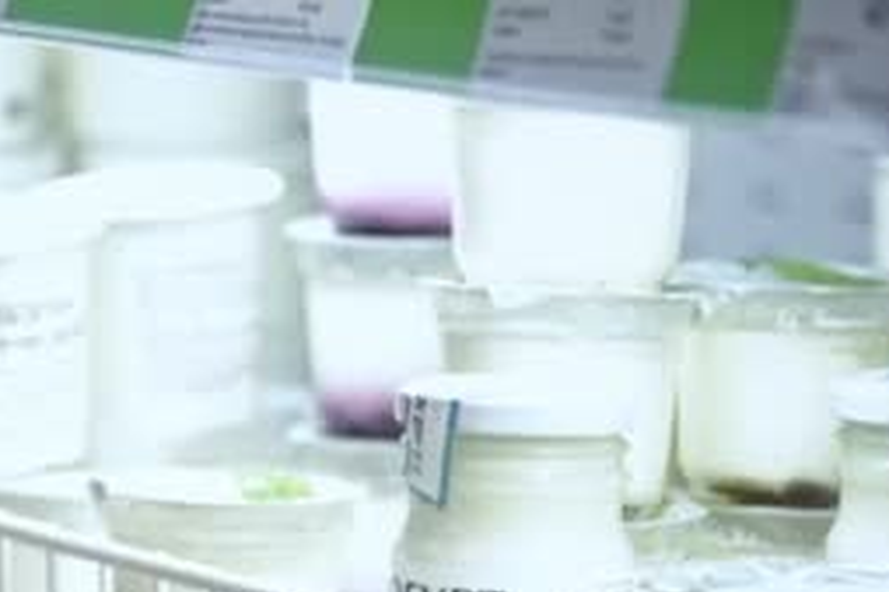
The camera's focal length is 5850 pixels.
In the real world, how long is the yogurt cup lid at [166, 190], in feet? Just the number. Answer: 0.3
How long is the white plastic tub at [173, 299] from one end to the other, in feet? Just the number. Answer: 0.3
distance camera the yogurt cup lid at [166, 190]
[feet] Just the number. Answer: 6.5
